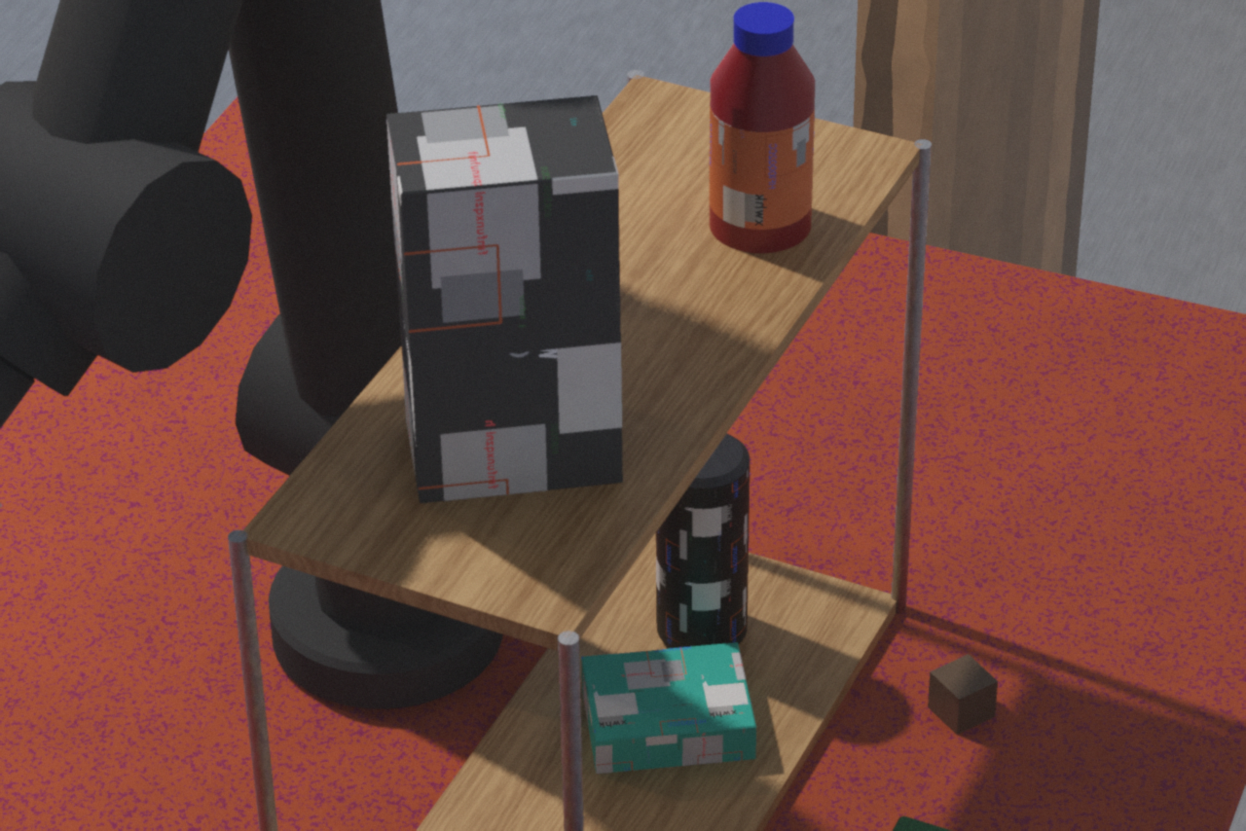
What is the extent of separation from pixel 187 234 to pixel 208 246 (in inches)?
0.73

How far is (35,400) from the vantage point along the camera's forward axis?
2.175 meters

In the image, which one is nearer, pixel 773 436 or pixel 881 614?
pixel 881 614

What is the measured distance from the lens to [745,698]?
1.894 metres

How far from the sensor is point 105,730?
193.1 cm

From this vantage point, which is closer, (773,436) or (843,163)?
(843,163)

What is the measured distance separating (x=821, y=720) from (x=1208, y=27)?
2.398 m

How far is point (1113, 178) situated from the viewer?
388.9 centimetres

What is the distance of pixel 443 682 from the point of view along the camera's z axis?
6.359 ft

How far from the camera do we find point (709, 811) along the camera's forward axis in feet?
6.106

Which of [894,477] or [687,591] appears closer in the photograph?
[687,591]

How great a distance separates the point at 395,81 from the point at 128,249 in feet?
8.473

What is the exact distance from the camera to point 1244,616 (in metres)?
1.998

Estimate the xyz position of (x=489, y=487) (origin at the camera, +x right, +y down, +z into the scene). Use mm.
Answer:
(-62, 33, 1570)

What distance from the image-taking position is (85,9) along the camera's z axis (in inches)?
60.49

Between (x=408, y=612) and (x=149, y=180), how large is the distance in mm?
491

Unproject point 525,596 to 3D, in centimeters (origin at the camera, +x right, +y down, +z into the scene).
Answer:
(-4.4, 8.1, 151.9)
